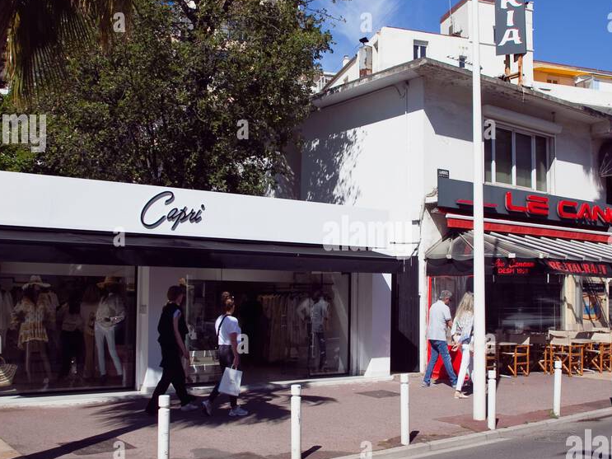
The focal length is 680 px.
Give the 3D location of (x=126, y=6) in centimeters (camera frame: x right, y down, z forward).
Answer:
(-205, -256, 828)

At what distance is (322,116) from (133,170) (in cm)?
589

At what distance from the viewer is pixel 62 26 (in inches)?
336

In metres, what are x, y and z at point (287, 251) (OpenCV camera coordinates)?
(-0.35, 0.46, 13.92)

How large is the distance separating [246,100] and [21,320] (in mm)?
8550

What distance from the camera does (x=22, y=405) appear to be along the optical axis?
1191 cm

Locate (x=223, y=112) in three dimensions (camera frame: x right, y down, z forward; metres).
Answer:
(-2.15, -3.08, 18.61)

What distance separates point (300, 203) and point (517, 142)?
8.19 meters

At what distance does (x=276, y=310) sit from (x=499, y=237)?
614cm

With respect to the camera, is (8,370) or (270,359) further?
(270,359)

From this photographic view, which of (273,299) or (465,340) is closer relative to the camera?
(465,340)

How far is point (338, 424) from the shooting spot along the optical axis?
10667 millimetres

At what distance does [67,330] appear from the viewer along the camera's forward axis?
1303cm

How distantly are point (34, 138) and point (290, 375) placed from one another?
10802 mm

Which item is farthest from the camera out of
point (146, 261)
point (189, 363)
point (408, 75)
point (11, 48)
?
point (408, 75)

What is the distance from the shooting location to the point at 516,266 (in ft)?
51.9

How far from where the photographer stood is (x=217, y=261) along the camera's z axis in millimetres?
12728

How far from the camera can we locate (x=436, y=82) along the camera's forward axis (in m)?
17.6

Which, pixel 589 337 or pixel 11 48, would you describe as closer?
pixel 11 48

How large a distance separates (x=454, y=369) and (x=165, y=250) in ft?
23.0

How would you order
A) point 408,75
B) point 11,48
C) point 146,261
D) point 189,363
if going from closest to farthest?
point 11,48
point 146,261
point 189,363
point 408,75

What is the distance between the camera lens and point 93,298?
1328 cm

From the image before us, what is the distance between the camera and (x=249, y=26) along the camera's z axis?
19120mm
